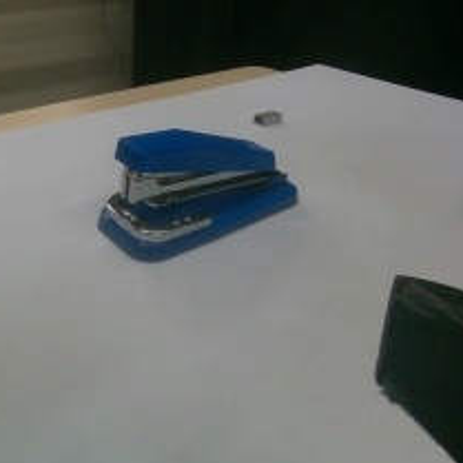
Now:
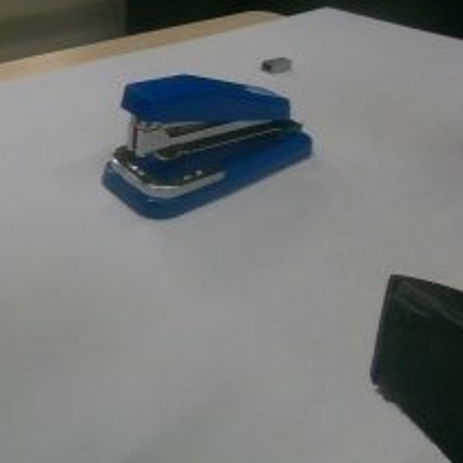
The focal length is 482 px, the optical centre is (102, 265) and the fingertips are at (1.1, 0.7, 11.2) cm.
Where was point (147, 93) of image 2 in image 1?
[138, 146]
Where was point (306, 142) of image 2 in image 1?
[292, 192]
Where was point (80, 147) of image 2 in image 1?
[80, 193]
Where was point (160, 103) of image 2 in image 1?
[151, 154]
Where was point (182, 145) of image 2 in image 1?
[172, 193]
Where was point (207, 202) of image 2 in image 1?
[195, 246]
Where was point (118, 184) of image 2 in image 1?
[112, 229]
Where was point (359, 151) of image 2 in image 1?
[344, 200]
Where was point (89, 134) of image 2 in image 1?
[89, 181]
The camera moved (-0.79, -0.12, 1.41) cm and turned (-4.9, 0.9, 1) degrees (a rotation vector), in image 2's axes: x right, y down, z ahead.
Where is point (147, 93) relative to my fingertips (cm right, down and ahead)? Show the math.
In image 1: (138, 146)
Lens distortion: small
Corrected for the turn = (138, 146) rotated by (4.9, -0.9, -1) degrees = (129, 101)
Disparity in x = 129 − 147 = -18 px
Pixels from centre = 129 − 102 = 27 px
Depth = (focal length × move right − pixels from centre × move ahead) ÷ disparity = (482 × (-0.79) − 27 × 1.41) ÷ (-18) = (-380.78 − 38.07) ÷ (-18) = -418.85 ÷ (-18) = 23.3 cm
Right of the camera = (x − centre x) × depth ÷ focal length = (147 − 102) × 23.3 ÷ 482 = 2.2 cm
Down from the camera = (y − centre y) × depth ÷ focal length = (93 − 265) × 23.3 ÷ 482 = -8.3 cm
Offset = (right, down, depth) − fingertips = (2.2, -8.3, 23.3) − (1.1, 0.7, 11.2) = (1.1, -9.0, 12.1) cm
Between the fingers? no
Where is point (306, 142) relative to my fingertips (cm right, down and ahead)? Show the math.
In image 1: (292, 192)
Lens distortion: small
Corrected for the turn = (292, 192) rotated by (4.9, -0.9, -1) degrees = (285, 146)
Disparity in x = 285 − 306 = -21 px
Pixels from centre = 285 − 102 = 183 px
Depth = (focal length × move right − pixels from centre × move ahead) ÷ disparity = (482 × (-0.79) − 183 × 1.41) ÷ (-21) = (-380.78 − 258.03) ÷ (-21) = -638.81 ÷ (-21) = 30.4 cm
Right of the camera = (x − centre x) × depth ÷ focal length = (306 − 102) × 30.4 ÷ 482 = 12.9 cm
Down from the camera = (y − centre y) × depth ÷ focal length = (142 − 265) × 30.4 ÷ 482 = -7.8 cm
Offset = (right, down, depth) − fingertips = (12.9, -7.8, 30.4) − (1.1, 0.7, 11.2) = (11.8, -8.5, 19.2) cm
Between the fingers? no
